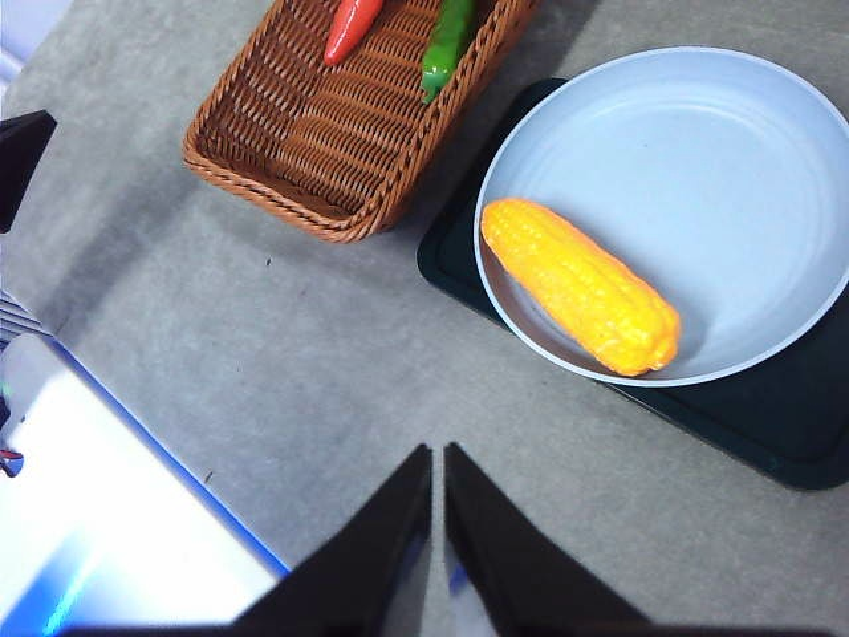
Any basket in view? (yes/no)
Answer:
yes
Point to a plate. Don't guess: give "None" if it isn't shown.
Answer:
743,147
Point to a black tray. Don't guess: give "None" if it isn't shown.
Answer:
783,425
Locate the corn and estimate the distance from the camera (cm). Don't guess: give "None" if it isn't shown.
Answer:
580,284, 31 centimeters
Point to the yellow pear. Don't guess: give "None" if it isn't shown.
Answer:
None
